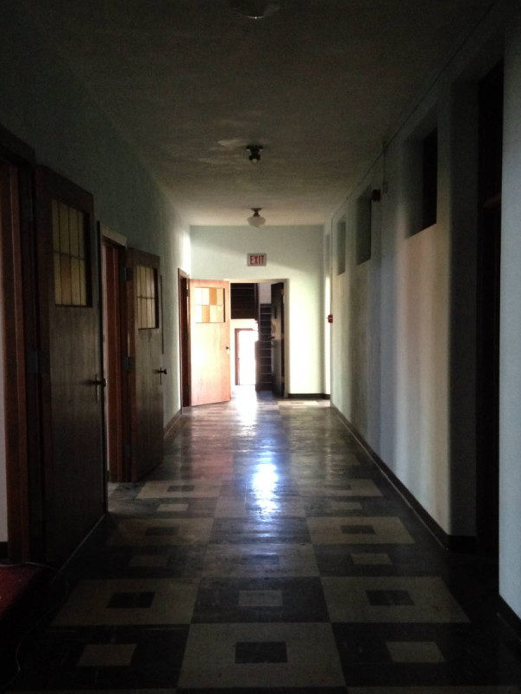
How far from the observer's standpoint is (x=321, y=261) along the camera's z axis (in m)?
12.1

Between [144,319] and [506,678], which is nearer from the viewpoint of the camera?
[506,678]

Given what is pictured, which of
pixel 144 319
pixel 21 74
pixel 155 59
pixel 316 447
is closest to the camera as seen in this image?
pixel 21 74

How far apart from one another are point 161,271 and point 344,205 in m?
2.64

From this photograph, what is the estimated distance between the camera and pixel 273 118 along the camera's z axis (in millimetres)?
5583

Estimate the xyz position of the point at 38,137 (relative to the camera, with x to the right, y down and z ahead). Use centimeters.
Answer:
(-114, -107, 377)

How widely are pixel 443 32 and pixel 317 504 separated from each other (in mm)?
3202

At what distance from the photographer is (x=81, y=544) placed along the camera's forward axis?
174 inches

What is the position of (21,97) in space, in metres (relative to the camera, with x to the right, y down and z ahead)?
(-1.13, -1.18, 3.48)

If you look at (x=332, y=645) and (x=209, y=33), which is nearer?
(x=332, y=645)

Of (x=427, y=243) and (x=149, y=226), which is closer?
(x=427, y=243)

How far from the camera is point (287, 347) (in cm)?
1214

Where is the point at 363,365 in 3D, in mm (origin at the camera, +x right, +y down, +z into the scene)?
(1074, 190, 7625)

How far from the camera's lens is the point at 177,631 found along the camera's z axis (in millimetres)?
3161

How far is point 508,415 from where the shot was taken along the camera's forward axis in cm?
327

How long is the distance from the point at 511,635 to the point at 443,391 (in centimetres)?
158

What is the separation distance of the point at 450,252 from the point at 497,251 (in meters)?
0.26

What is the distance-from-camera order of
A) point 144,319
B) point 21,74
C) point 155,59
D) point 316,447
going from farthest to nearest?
point 316,447 > point 144,319 > point 155,59 > point 21,74

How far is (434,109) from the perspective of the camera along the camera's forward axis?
184 inches

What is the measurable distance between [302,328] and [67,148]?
798 cm

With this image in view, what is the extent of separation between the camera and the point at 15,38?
3379 millimetres

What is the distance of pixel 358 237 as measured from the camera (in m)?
8.05

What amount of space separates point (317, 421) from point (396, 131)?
185 inches
